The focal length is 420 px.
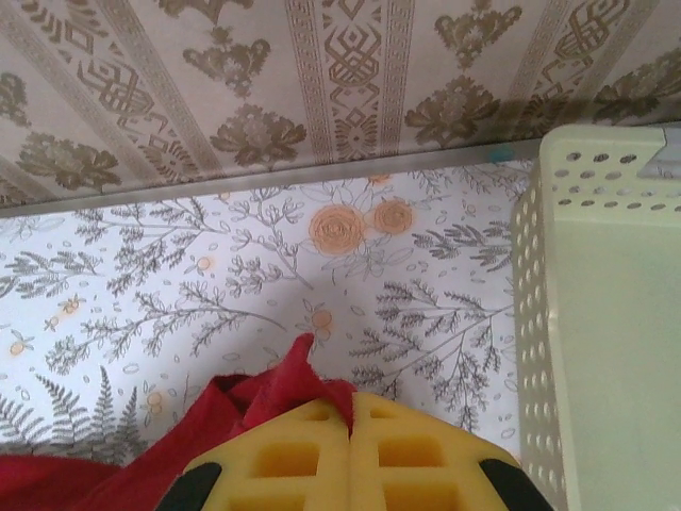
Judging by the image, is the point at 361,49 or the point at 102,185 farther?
the point at 102,185

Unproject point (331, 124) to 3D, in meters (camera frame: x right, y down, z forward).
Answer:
(-0.009, -0.094, 0.297)

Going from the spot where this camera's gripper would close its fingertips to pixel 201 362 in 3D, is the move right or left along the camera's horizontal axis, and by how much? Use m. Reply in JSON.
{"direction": "left", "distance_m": 0.094}

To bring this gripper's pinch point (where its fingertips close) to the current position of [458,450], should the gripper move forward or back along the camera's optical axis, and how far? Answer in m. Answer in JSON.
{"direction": "back", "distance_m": 0.027}

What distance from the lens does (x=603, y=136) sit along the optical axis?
21.9 centimetres

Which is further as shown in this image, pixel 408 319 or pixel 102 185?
pixel 102 185

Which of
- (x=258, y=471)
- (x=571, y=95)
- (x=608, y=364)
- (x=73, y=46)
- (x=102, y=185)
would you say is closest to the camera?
(x=258, y=471)

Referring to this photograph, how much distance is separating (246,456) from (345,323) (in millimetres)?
210

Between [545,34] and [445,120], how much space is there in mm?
84

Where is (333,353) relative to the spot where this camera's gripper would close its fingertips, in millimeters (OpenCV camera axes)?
(-8, 28, 174)

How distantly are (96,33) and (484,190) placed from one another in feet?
0.84

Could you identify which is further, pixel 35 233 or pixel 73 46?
pixel 35 233

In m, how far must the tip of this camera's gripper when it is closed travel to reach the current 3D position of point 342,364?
0.17

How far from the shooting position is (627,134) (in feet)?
0.72

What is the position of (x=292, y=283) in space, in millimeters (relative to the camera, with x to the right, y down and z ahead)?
(-35, 20, 286)

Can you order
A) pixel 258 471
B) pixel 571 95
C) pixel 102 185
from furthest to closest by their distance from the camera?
pixel 102 185
pixel 571 95
pixel 258 471

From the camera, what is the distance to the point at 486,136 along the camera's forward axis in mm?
331

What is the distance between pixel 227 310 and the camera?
28.1 centimetres

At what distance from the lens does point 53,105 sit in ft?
0.82

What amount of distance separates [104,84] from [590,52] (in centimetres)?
29.9

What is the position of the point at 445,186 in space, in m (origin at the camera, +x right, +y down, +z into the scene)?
(0.075, -0.050, 0.307)

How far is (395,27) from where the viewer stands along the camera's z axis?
227 mm

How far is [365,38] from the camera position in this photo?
233 millimetres

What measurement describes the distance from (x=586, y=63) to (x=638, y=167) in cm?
8.4

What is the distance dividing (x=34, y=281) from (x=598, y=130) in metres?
0.38

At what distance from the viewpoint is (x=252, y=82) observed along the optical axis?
253mm

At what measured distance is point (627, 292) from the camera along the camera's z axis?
10.53 inches
